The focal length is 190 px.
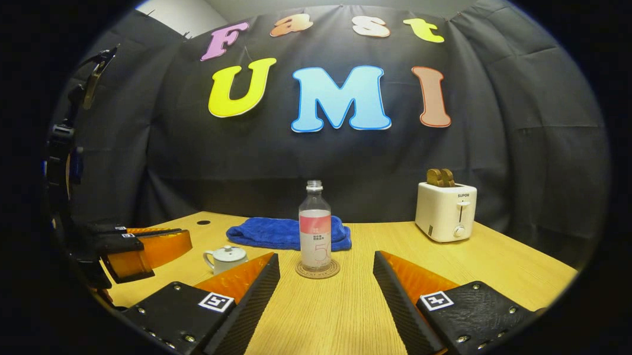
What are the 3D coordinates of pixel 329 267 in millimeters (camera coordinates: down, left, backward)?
(193, -24, -322)

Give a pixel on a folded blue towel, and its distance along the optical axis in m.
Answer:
(286, 233), 0.456 m

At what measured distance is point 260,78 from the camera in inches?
26.23

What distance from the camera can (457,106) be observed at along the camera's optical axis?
0.538 m

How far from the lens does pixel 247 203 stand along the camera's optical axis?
69.8cm

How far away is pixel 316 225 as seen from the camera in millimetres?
299

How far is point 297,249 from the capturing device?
16.17 inches

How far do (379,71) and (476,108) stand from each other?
0.438 meters

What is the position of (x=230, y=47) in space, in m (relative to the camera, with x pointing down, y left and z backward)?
(-0.783, 0.473, -0.717)

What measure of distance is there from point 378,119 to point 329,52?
0.392 metres

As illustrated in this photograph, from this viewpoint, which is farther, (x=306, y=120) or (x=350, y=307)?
(x=306, y=120)

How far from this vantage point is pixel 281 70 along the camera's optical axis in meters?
0.656

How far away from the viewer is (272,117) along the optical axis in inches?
26.01

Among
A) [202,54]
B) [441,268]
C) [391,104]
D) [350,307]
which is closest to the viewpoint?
[350,307]

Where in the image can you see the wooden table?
(324, 324)

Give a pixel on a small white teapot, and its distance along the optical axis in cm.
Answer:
[225,258], 24.5 cm

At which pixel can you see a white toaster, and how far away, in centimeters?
[446, 210], 35.2 centimeters

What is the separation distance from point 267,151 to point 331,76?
1.309 ft

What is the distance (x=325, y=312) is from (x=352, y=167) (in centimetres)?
50.0

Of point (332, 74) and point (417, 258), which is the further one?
point (332, 74)

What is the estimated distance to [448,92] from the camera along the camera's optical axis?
0.543m

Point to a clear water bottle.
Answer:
(314,232)

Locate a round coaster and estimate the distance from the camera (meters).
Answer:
[317, 270], 0.308 meters
